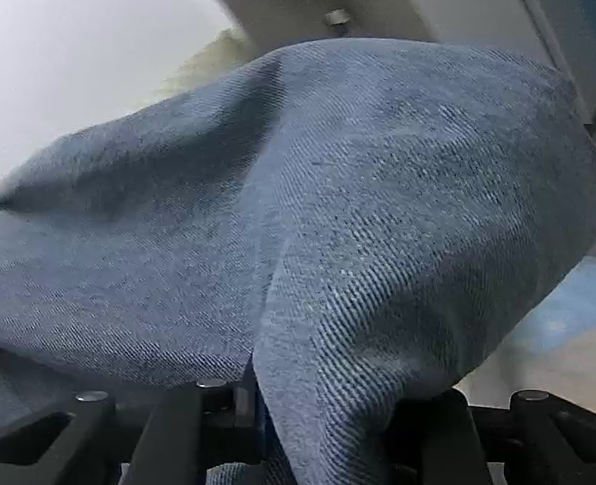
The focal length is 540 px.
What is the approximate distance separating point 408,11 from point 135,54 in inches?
35.27

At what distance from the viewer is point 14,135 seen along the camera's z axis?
163.2 cm

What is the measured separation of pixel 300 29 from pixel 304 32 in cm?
1.5

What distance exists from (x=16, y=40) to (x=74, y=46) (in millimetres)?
204

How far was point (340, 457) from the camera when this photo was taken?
0.078 meters

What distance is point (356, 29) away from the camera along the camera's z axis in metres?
1.857

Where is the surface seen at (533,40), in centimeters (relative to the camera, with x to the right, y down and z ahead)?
(78.3, -66.9, 162.7)

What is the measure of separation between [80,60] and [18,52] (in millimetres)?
220

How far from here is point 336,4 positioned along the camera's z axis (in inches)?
71.36

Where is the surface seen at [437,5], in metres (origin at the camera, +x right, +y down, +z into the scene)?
(0.413, -0.700, 1.491)

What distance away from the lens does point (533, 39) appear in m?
1.626

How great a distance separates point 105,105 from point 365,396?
5.970ft

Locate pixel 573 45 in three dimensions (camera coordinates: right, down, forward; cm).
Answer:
(96.5, -68.6, 167.1)

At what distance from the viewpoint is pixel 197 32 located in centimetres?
174.0

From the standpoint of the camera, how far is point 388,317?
86mm

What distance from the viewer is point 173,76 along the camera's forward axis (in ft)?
5.510

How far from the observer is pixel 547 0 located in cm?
158.6

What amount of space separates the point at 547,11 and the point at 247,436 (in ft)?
6.248
